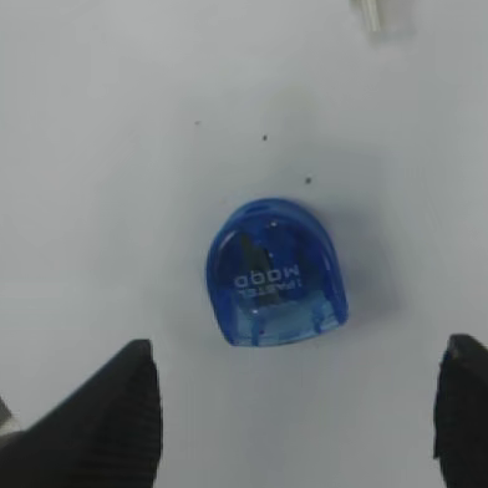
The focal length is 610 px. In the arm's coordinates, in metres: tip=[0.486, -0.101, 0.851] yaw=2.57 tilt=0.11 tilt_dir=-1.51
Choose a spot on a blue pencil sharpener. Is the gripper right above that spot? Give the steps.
Blue pencil sharpener: pixel (275, 273)
Going straight down, the gripper lands at: (303, 265)
Error right in the image ~ -0.007 m
Error up in the image ~ -0.002 m
Image right, in the arm's axes = (cos(yaw), sin(yaw)) = (cos(2.57), sin(2.57)) = (-0.841, 0.541)
Image up, in the arm's axes = (-sin(yaw), cos(yaw)) = (-0.541, -0.841)
Move = error right * image right + error up * image up = -0.007 * (-0.841, 0.541) + (-0.002) * (-0.541, -0.841) = (0.007, -0.002) m
Target = tip + move = (0.486, -0.101) + (0.007, -0.002) = (0.493, -0.103) m
Distance to move = sqrt(0.007**2 + (-0.002)**2) = 0.007 m
Lined up (within 0.02 m)? 0.007 < 0.02, so yes
